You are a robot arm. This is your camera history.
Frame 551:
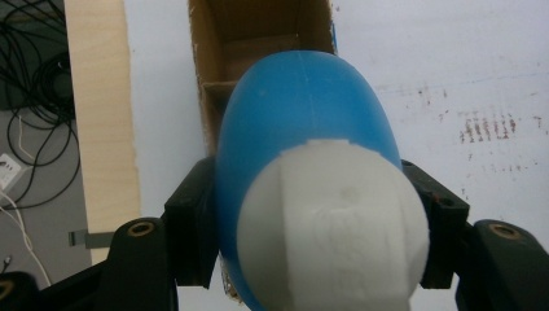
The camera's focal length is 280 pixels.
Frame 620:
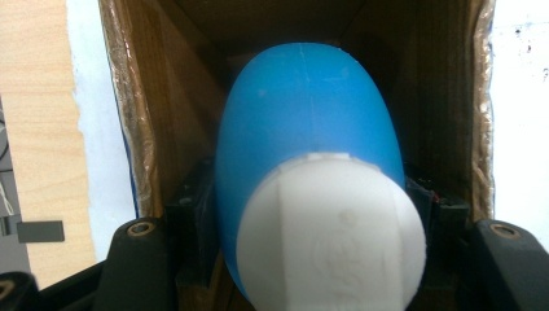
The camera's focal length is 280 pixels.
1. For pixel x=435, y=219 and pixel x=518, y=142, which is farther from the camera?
Pixel x=518, y=142 is farther.
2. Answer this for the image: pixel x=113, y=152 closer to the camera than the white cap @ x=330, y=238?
no
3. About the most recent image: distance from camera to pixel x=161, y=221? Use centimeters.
Close to 7.0 cm.
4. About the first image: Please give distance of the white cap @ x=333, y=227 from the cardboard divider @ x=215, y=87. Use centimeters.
Best guess: 16.3 cm.
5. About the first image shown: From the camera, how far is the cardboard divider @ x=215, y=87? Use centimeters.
Roughly 19.4 cm from the viewpoint.
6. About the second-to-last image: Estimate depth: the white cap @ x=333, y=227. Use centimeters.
Roughly 5.1 cm from the viewpoint.
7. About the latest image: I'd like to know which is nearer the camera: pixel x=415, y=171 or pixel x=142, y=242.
Closer: pixel x=142, y=242
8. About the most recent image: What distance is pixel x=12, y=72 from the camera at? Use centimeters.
Close to 25.7 cm.
